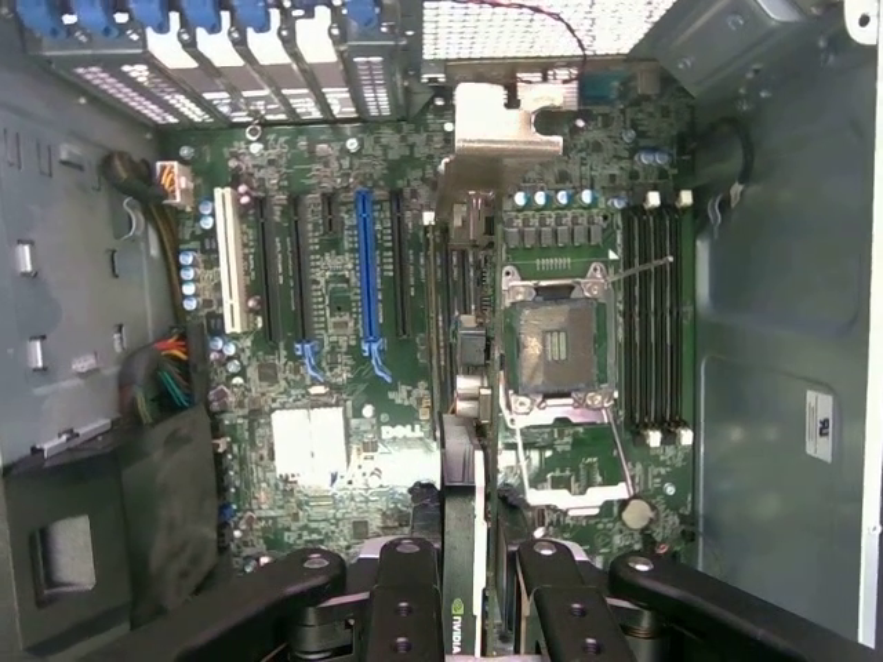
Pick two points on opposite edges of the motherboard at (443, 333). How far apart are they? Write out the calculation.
Physical span ≈ 30.4 cm
Endpoints: (208, 343), (692, 323)
Apparent span = sqrt((692 - 208)^2 + (343 - 323)^2) = 484 px
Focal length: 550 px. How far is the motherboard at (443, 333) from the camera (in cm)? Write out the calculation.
Depth = focal length * physical span / apparent span = 550 * 30.4 / 484 = 34.5 cm
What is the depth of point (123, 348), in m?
0.281
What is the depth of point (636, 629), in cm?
9.3
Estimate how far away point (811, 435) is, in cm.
24.4
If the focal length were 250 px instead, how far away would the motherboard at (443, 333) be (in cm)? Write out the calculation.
Depth = focal length * physical span / apparent span = 250 * 30.4 / 484 = 15.7 cm
